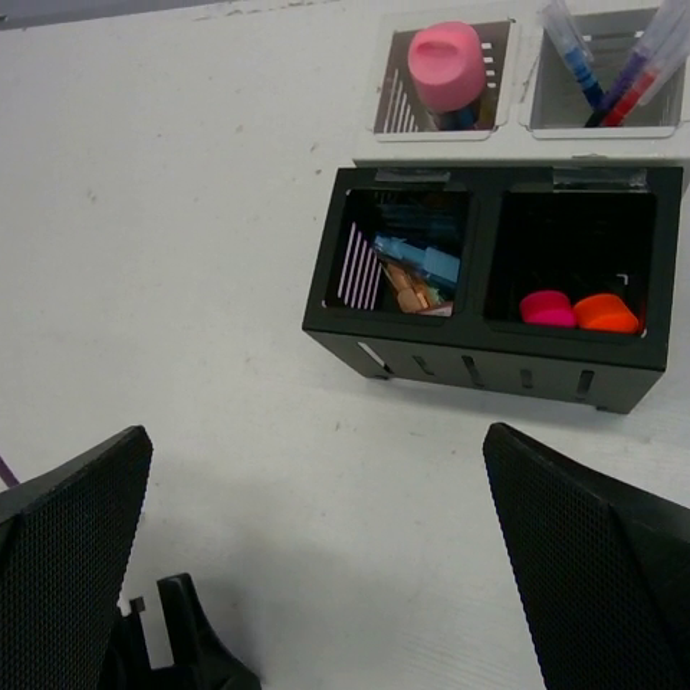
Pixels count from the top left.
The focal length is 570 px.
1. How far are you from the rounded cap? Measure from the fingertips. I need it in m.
0.258 metres
